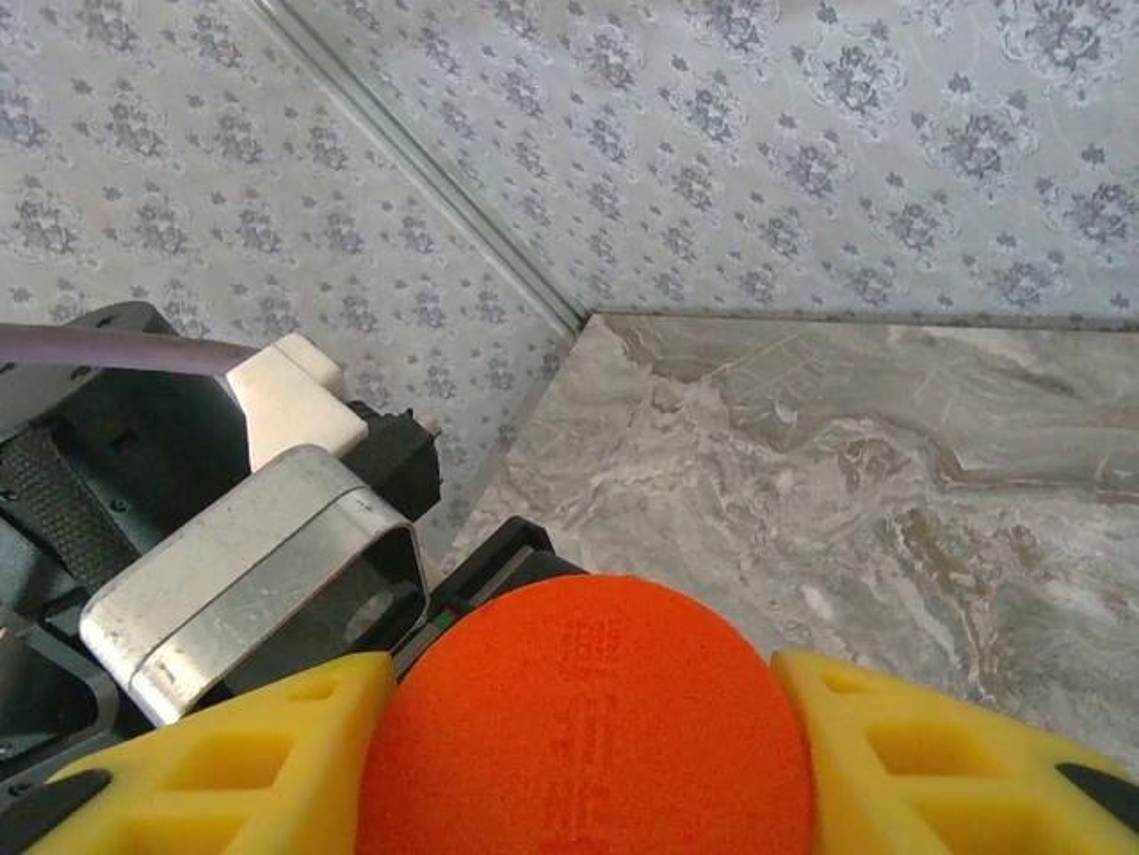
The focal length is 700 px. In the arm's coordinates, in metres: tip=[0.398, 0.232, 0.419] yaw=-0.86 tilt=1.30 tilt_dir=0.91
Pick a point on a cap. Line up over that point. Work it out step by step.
Cap: pixel (588, 715)
Where the gripper would land: (579, 691)
Gap right in the image ≈ 0.011 m
Gap up in the image ≈ -0.011 m
Image right, in the arm's axes = (cos(yaw), sin(yaw)) = (cos(-0.86), sin(-0.86)) = (0.652, -0.758)
Image up, in the arm's axes = (-sin(yaw), cos(yaw)) = (0.758, 0.652)
Move = gap right × image right + gap up × image up = 0.011 × (0.652, -0.758) + (-0.011) × (0.758, 0.652) = (-0.001, -0.016) m
New position = tip + move = (0.398, 0.232) + (-0.001, -0.016) = (0.397, 0.216) m
Distance to move = √((-0.001)² + (-0.016)²) = 0.016 m
Lined up before moving (within 0.02 m)? 0.016 < 0.02, so yes
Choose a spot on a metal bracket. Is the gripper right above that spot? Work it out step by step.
Metal bracket: pixel (251, 570)
Where the gripper would land: (579, 691)
Gap right in the image ≈ -0.031 m
Gap up in the image ≈ 0.013 m
Image right, in the arm's axes = (cos(yaw), sin(yaw)) = (cos(-0.86), sin(-0.86)) = (0.652, -0.758)
Image up, in the arm's axes = (-sin(yaw), cos(yaw)) = (0.758, 0.652)
Move = gap right × image right + gap up × image up = -0.031 × (0.652, -0.758) + 0.013 × (0.758, 0.652) = (-0.010, 0.032) m
New position = tip + move = (0.398, 0.232) + (-0.010, 0.032) = (0.388, 0.264) m
Distance to move = √((-0.010)² + 0.032²) = 0.034 m
Lined up (within 0.02 m)? 0.034 ≥ 0.02, so no
